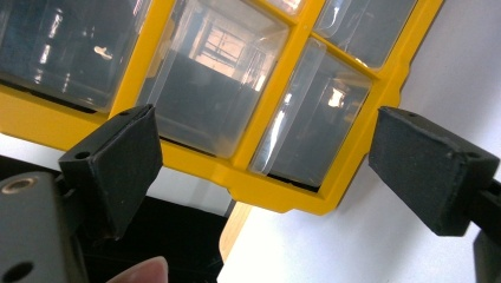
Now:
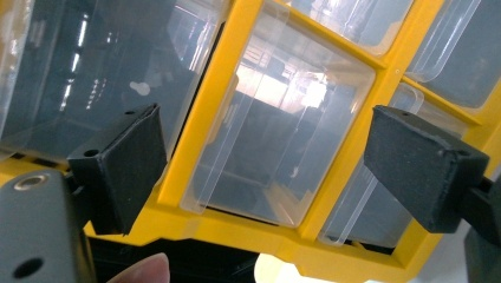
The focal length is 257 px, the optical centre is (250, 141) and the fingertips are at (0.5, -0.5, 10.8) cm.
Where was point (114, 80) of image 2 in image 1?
[81, 45]
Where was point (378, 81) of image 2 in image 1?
[291, 36]
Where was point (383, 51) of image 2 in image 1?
[297, 11]
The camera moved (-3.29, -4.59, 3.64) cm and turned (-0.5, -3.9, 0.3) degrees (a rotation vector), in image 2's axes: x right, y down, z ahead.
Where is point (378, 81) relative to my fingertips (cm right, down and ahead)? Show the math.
Same point in image 1: (291, 36)
Lens distortion: small
Corrected for the turn = (291, 36) rotated by (0.5, 3.9, -0.3) degrees = (309, 32)
Shift in x = 309 - 378 = -69 px
Pixels from centre = 309 - 250 = 59 px
Depth = (focal length * move right - pixels from centre * move ahead) / shift = (257 * (-3.29) - 59 * 3.64) / (-69) = (-845.53 - 214.76) / (-69) = -1060.29 / (-69) = 15.4 cm
Right of the camera = (x - centre x) * depth / focal length = (378 - 250) * 15.4 / 257 = 7.7 cm
Down from the camera = (y - centre y) * depth / focal length = (81 - 141) * 15.4 / 257 = -3.6 cm
From the fingertips = (right, down, depth) - fingertips = (7.7, -3.6, 15.4) - (0.5, -0.5, 10.8) = (7.2, -3.1, 4.6) cm
Between the fingers? no
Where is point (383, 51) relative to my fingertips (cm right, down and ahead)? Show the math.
Same point in image 1: (297, 11)
Lens distortion: small
Corrected for the turn = (297, 11) rotated by (0.5, 3.9, -0.3) degrees = (315, 6)
Shift in x = 315 - 383 = -68 px
Pixels from centre = 315 - 250 = 65 px
Depth = (focal length * move right - pixels from centre * move ahead) / shift = (257 * (-3.29) - 65 * 3.64) / (-68) = (-845.53 - 236.6) / (-68) = -1082.13 / (-68) = 15.9 cm
Right of the camera: about 8.3 cm
Down from the camera: about -5.7 cm
From the fingertips = (right, down, depth) - fingertips = (8.3, -5.7, 15.9) - (0.5, -0.5, 10.8) = (7.8, -5.2, 5.1) cm
Between the fingers? no
